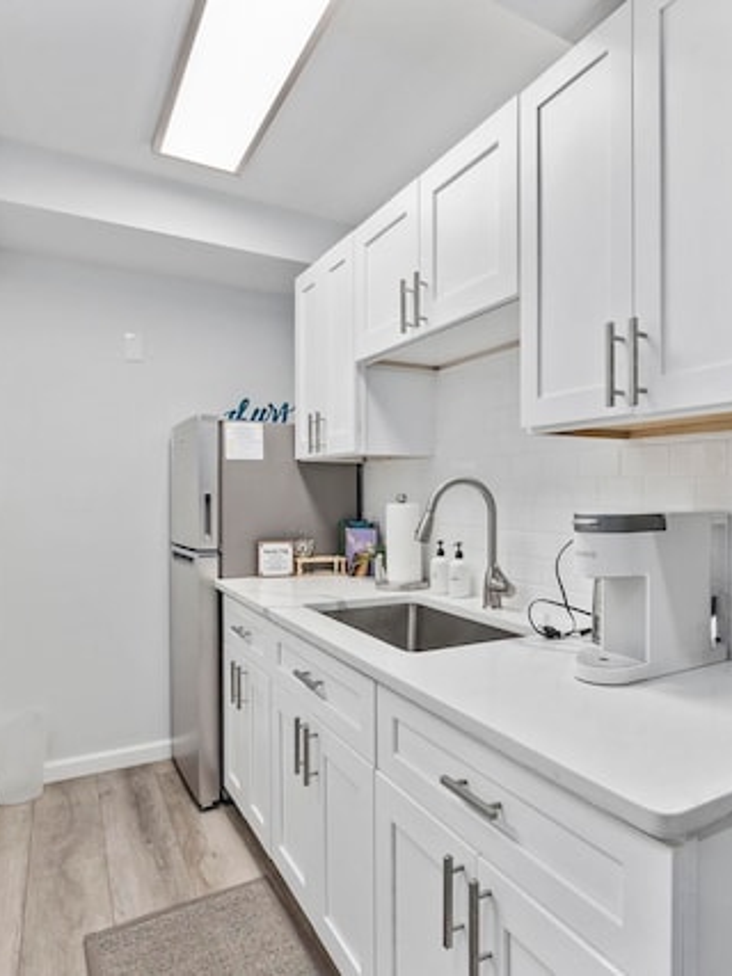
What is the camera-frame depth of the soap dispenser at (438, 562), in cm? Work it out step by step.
Opposite edges: (439, 539), (438, 592)
Real size across the view ≈ 19.3 cm
Size in the image = √((439 − 438)² + (592 − 539)²) = 53 px
Focal length ≈ 680 px
Distance from the camera = focal length × real size ÷ size in the image = 680 × 19.3 ÷ 53 = 247.6 cm
